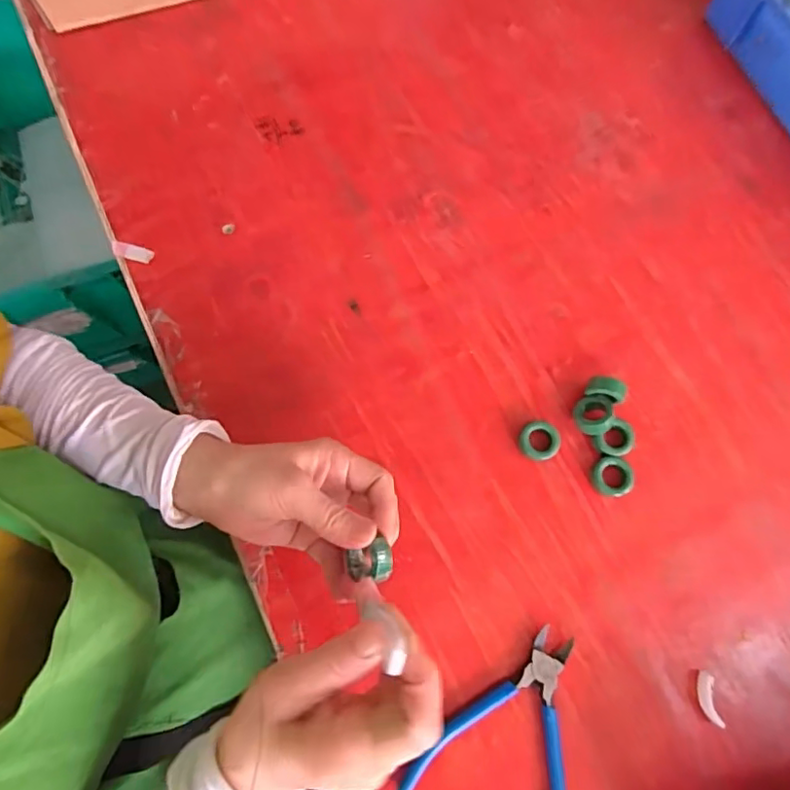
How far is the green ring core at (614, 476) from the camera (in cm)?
44.2
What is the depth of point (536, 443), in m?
0.440
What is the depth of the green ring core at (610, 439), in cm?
44.7
